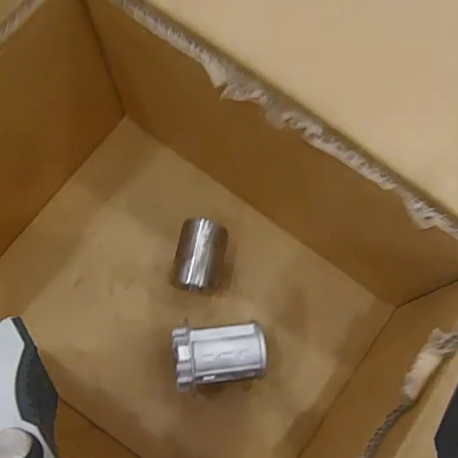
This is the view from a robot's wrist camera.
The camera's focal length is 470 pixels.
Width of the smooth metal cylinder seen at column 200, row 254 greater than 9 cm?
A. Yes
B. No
B

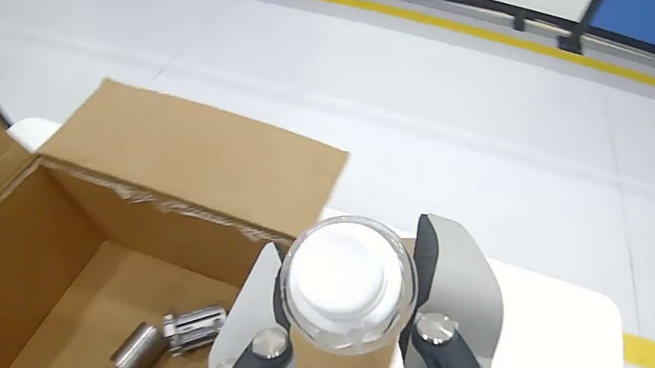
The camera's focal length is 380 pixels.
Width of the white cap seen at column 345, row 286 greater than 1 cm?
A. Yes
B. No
A

